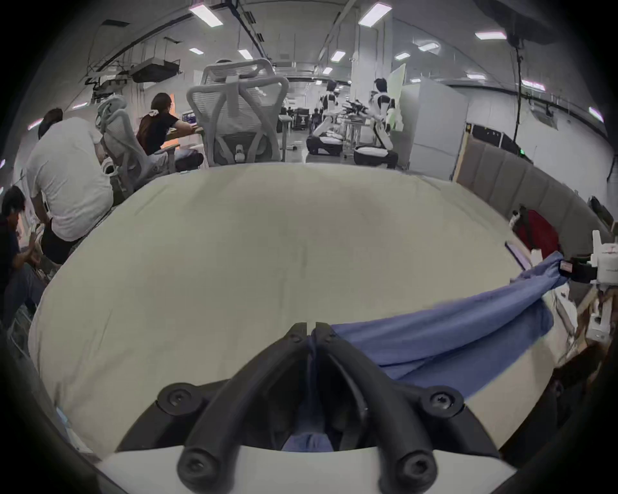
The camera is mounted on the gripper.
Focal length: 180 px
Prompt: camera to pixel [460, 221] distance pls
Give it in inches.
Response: 19.6 in or so.

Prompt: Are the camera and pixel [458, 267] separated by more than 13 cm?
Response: Yep

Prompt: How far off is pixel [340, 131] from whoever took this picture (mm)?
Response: Roughly 3502 mm from the viewpoint.

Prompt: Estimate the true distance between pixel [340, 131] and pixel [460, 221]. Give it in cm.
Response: It's about 390.2 cm.

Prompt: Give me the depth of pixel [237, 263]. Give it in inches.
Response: I'd say 12.1 in.

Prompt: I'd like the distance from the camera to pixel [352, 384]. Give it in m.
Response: 0.060 m from the camera.

